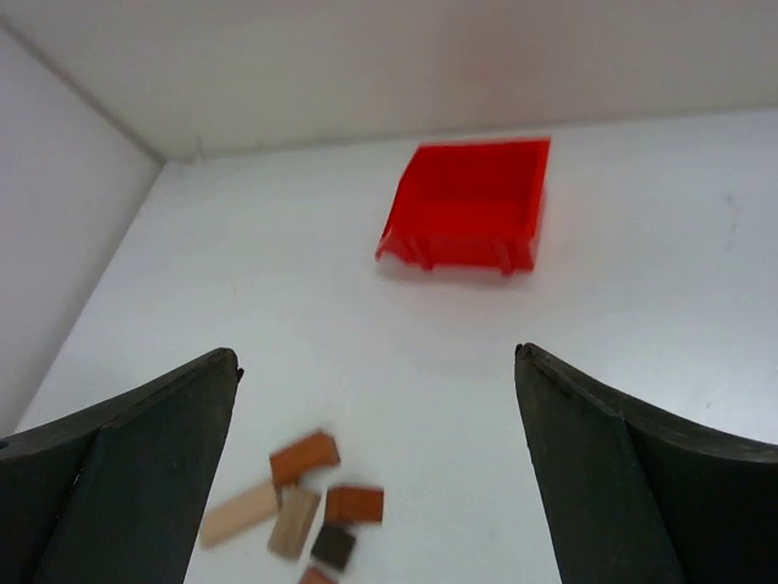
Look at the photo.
Reading the picture upward from its lower edge, which comes last, the near-black brown block located at (333, 546) or the orange-brown block located at (311, 453)?
The orange-brown block
If this image were rotated 180 degrees, which side of the gripper would the orange-brown block located at (311, 453) be on, left or right?
Right
If you had to nudge the orange-brown block located at (311, 453) out of the gripper's reach, which direction, left or right, in the camera frame would you nudge it?
Left
